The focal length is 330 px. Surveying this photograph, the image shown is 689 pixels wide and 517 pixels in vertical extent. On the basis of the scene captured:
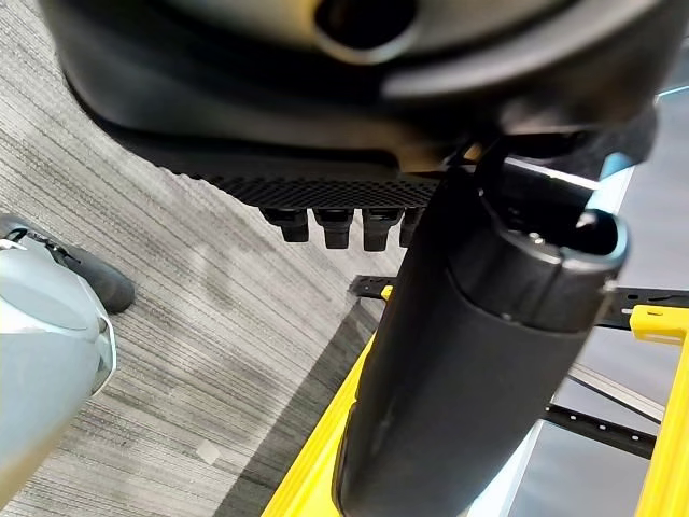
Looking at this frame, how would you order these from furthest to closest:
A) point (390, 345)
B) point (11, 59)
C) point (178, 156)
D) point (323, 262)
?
point (323, 262) → point (11, 59) → point (390, 345) → point (178, 156)

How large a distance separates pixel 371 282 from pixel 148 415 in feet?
1.484

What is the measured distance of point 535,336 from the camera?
6.8cm

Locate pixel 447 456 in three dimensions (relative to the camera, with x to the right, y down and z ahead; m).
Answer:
(0.024, 0.050, 0.089)

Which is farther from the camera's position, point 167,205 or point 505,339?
point 167,205

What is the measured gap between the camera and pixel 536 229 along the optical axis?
0.198 ft

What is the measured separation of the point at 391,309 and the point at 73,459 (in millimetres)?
650

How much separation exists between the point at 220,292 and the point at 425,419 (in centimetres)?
56.6

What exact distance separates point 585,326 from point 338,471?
9.3 centimetres

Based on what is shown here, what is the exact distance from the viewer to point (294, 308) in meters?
0.664

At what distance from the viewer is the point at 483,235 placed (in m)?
0.062

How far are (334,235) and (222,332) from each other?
18.04 inches

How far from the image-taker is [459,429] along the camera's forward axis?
8.4 cm

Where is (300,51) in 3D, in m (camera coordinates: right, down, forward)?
(-0.008, -0.030, 0.045)

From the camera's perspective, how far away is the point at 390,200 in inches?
3.78

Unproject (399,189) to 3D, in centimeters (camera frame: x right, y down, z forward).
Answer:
(1.0, -2.1, 8.5)

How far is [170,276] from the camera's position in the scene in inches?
21.23

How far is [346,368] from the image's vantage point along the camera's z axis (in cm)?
74.4

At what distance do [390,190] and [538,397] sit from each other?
62mm

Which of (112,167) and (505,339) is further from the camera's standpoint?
(112,167)

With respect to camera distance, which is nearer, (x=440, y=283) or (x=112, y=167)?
(x=440, y=283)

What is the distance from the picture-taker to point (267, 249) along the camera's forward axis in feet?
2.048

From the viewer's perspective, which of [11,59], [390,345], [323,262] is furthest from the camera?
[323,262]
